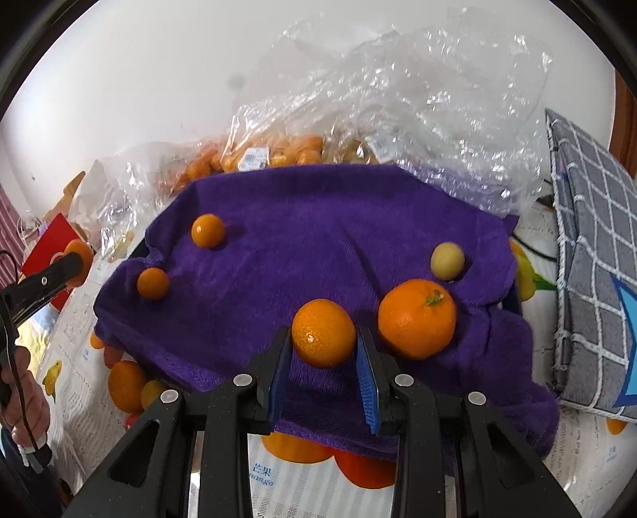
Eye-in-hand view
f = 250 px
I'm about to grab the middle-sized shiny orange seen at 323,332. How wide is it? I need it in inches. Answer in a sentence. To grasp the middle-sized shiny orange seen at 323,332, the gripper must open about 1.2 in.
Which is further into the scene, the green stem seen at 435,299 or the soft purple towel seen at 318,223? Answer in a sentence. In terms of distance to the camera, between the green stem seen at 435,299 and the soft purple towel seen at 318,223 the larger belongs to the soft purple towel.
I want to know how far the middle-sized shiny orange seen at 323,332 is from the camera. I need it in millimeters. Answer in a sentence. From where the picture was taken, the middle-sized shiny orange seen at 323,332 is about 108 mm away.
